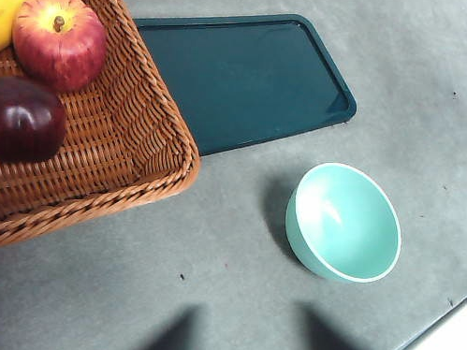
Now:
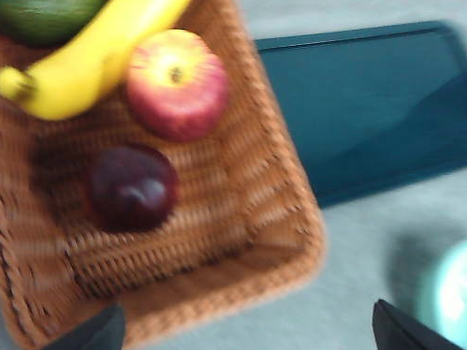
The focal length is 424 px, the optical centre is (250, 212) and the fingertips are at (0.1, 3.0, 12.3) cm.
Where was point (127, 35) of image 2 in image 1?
out of view
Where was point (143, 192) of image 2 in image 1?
[32, 113]
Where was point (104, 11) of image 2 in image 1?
out of view
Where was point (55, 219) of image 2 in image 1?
out of view
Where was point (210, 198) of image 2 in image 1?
[97, 140]
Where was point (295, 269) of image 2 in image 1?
[172, 177]
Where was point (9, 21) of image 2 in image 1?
out of view
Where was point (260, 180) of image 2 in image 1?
[140, 119]
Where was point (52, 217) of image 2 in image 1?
out of view
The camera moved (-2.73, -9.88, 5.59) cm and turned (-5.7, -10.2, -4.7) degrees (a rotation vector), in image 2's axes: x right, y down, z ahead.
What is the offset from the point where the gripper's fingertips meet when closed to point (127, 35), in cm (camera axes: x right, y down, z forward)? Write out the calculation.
Match in image 1: out of view, so can't triangulate
Depth ≈ 28.8 cm
Right of the camera = (x - centre x) × depth / focal length = (127 - 250) × 28.8 / 424 = -8.4 cm
Down from the camera = (y - centre y) × depth / focal length = (35 - 212) × 28.8 / 424 = -12.0 cm
Offset = (right, down, depth) - fingertips = (-8.4, -12.0, 28.8) - (0.1, 3.0, 12.3) = (-8.5, -15.0, 16.5) cm
Would the fingertips close on that exact spot? no
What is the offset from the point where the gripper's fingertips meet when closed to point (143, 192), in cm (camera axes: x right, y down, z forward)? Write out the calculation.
Match in image 1: (32, 113)
Lens distortion: small
Corrected for the turn = (32, 113) rotated by (5.7, 10.2, 4.7) degrees = (125, 62)
Disparity in y = 62 - 192 = -130 px
Pixels from centre = 62 - 212 = -150 px
Depth = (focal length × move down - pixels from centre × move ahead) / disparity = (424 × (-9.88) - (-150) × 5.59) / (-130) = (-4189.12 - (-838.5)) / (-130) = -3350.62 / (-130) = 25.8 cm
Right of the camera = (x - centre x) × depth / focal length = (143 - 250) × 25.8 / 424 = -6.5 cm
Down from the camera = (y - centre y) × depth / focal length = (192 - 212) × 25.8 / 424 = -1.2 cm
Offset = (right, down, depth) - fingertips = (-6.5, -1.2, 25.8) - (0.1, 3.0, 12.3) = (-6.6, -4.2, 13.5) cm
Would the fingertips close on that exact spot? no
